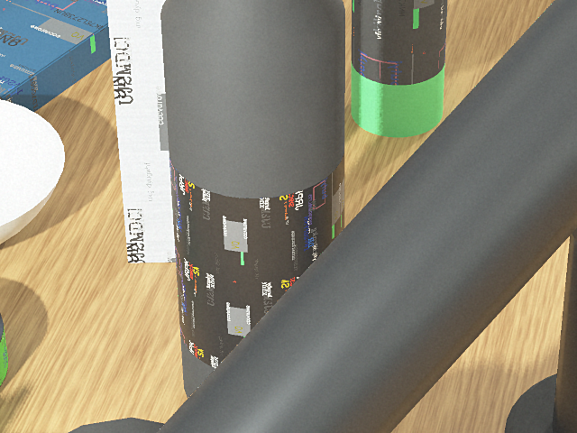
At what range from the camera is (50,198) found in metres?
1.193

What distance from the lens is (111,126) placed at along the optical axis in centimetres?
125.5

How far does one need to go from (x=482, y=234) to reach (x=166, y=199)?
0.419 m

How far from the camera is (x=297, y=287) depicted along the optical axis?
2.412ft

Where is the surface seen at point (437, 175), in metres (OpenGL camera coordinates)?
(0.056, 0.015, -0.726)

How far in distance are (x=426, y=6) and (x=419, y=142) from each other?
0.312 feet

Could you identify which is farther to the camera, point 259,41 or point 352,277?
point 259,41

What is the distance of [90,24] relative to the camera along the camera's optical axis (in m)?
1.304

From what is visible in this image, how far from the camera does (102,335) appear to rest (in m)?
1.089

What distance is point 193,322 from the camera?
3.279ft

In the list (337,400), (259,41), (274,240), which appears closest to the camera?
(337,400)

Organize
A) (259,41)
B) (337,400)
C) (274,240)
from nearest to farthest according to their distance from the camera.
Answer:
(337,400)
(259,41)
(274,240)

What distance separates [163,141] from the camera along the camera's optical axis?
108.7cm

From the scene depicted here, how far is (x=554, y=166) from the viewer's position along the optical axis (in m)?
0.721

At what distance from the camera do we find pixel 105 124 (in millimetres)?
1256

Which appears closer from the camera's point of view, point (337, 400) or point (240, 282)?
point (337, 400)

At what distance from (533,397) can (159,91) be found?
0.872ft

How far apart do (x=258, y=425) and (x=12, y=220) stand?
426 mm

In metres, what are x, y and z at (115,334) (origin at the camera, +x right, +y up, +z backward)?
(-0.097, -0.066, -1.090)

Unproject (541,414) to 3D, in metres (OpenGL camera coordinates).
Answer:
(0.128, -0.101, -0.981)

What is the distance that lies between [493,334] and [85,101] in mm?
346

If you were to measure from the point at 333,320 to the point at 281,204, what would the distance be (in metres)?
0.224

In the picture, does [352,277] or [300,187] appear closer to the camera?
[352,277]
